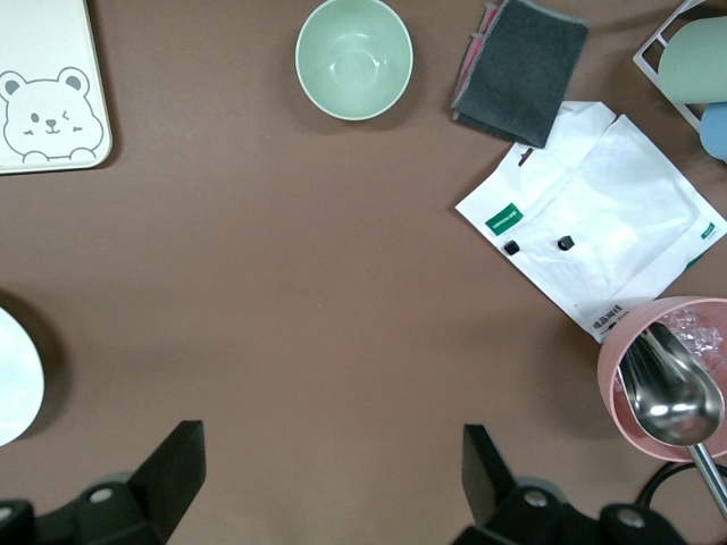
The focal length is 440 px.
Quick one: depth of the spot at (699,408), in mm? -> 496
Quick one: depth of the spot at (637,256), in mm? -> 542
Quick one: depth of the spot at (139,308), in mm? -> 560
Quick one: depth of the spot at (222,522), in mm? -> 630
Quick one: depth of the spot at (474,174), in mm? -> 525
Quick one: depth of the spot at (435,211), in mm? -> 535
